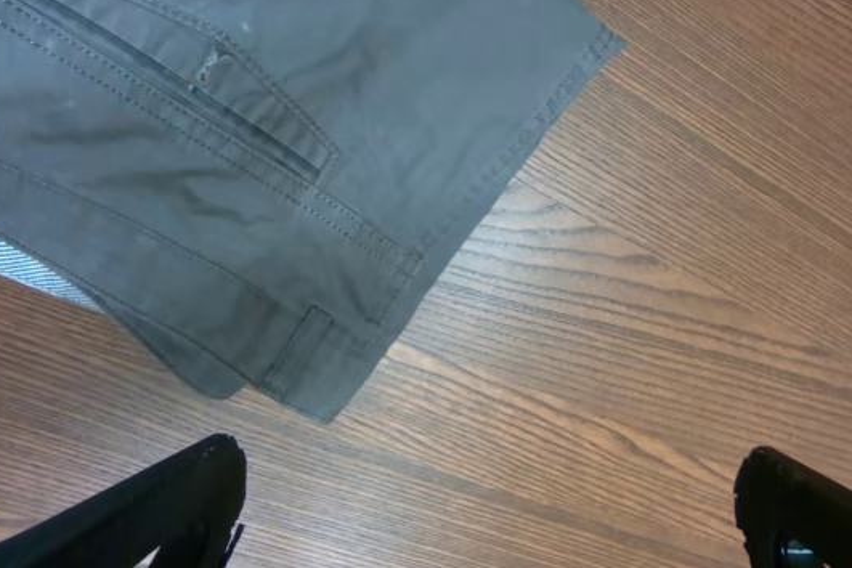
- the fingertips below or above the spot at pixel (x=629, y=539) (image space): above
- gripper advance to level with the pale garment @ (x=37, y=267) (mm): 148
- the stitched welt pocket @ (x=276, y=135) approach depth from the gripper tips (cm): 16.3
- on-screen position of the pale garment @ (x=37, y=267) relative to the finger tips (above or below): above
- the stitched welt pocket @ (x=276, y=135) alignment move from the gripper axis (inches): 3.8 left, 1.1 up
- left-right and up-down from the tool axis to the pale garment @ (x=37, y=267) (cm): 21.3 left, 2.8 down
